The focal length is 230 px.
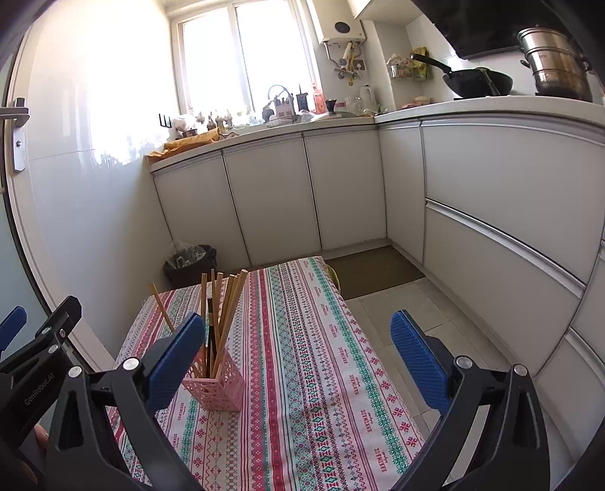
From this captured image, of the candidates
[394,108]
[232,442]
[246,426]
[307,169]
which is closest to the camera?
[232,442]

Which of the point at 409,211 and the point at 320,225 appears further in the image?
the point at 320,225

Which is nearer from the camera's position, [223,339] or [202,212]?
[223,339]

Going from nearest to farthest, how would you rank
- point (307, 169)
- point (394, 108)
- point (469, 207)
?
point (469, 207), point (307, 169), point (394, 108)

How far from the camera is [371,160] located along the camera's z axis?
3.705 ft

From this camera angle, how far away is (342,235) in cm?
129.5

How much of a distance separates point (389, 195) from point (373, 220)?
179 millimetres

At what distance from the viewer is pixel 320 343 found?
435 mm

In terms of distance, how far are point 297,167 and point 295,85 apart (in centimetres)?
93.7

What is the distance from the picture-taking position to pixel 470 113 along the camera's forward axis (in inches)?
17.37

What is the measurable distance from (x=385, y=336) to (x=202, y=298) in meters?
0.694

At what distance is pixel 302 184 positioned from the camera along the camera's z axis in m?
1.147

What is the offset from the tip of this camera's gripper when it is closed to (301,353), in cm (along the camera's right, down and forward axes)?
(0.6, 16.3, 29.1)

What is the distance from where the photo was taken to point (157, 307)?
61.6 centimetres

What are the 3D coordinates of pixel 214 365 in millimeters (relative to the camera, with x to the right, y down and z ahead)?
(-127, 174, 306)

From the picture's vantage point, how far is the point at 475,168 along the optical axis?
513 millimetres

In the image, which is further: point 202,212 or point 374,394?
point 202,212

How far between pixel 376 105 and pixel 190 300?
1643 mm

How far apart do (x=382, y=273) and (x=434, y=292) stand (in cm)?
30.2

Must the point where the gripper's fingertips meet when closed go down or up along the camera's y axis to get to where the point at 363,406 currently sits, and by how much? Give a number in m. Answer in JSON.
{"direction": "down", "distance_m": 0.202}

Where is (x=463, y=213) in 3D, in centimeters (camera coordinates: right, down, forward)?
(55.5, -12.2, 63.3)

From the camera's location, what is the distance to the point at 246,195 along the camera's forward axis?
1.130m

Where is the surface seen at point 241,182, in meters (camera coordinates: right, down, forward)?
(-0.283, -0.335, 1.102)

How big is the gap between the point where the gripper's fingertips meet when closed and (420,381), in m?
0.075

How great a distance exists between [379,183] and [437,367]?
4.128 feet

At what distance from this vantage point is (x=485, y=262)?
560mm

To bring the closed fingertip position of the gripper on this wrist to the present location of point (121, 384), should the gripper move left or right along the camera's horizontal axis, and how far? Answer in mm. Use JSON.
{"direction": "left", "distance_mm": 60}
